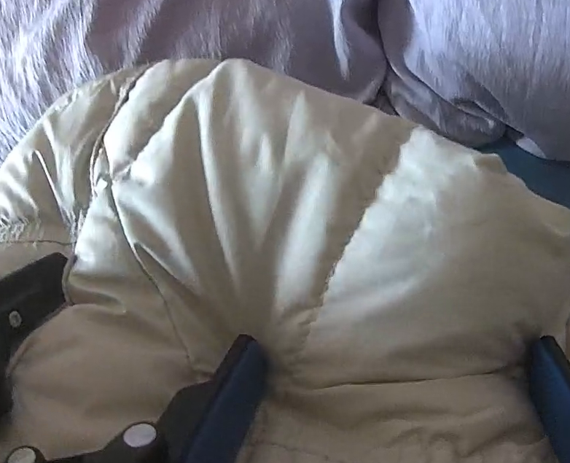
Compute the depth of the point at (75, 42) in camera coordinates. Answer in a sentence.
Along the camera's viewing axis, the point at (75, 42) is 27.2 centimeters out.
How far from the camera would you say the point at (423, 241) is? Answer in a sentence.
The depth of the point at (423, 241) is 9.5 centimeters.
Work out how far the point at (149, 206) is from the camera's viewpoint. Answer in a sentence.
The point at (149, 206) is at a depth of 13.1 centimeters.
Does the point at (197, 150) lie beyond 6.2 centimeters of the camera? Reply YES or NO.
YES
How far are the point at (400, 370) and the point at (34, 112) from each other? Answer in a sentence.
distance from the point at (400, 370) to the point at (34, 112) is roughly 34.4 centimeters
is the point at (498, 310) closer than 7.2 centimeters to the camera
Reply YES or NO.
NO
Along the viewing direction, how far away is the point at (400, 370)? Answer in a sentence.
From the viewpoint of this photo, the point at (400, 370) is 9.6 centimeters away.
